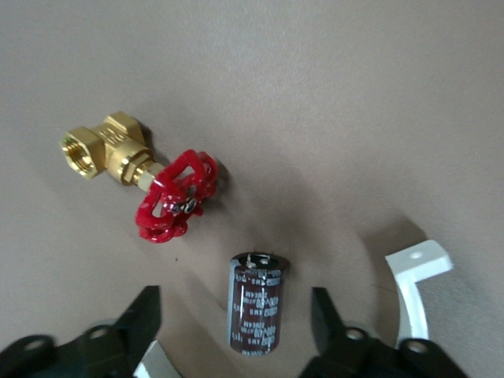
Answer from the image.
jaw tip to the electrolytic capacitor distance - 0.7 inches
offset to the red handle, gripper frame - Left 1.4 inches, up 2.1 inches, back 1.0 inches
